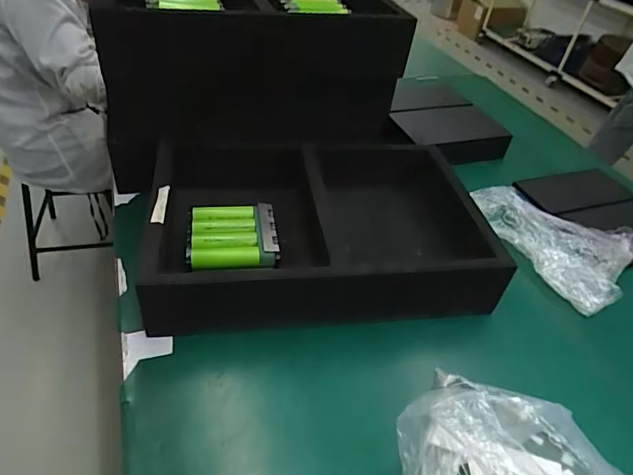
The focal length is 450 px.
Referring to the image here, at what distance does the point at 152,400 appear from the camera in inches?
23.46

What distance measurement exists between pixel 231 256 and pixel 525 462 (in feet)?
1.58

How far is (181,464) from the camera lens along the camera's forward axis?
0.54 metres

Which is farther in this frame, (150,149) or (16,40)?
(16,40)

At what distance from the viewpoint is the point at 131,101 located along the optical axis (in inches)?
38.72

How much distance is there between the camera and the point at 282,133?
103.1cm

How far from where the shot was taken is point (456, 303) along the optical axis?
73.3 cm

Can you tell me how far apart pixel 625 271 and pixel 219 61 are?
88.5cm

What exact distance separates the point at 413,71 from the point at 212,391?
1.35 m

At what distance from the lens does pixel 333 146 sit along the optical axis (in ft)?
3.06

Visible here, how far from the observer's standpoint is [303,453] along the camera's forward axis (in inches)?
22.01

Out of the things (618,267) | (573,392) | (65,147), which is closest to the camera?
(573,392)

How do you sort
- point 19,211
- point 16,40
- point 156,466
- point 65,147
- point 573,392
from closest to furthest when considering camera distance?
point 156,466
point 573,392
point 16,40
point 65,147
point 19,211

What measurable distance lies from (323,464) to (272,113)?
0.71 m

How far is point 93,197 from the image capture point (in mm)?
1559

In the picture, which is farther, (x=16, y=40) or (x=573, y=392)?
(x=16, y=40)

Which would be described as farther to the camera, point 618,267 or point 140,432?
point 618,267

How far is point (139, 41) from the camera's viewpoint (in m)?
0.82

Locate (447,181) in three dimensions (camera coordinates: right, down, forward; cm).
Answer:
(26.6, -11.4, 91.1)

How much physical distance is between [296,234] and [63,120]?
94.3 centimetres

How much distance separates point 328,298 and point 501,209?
1.662ft

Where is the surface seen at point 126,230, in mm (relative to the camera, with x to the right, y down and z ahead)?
(-673, -25, 1586)

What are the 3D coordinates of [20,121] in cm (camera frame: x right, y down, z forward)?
(-82.6, -32.3, 124.9)
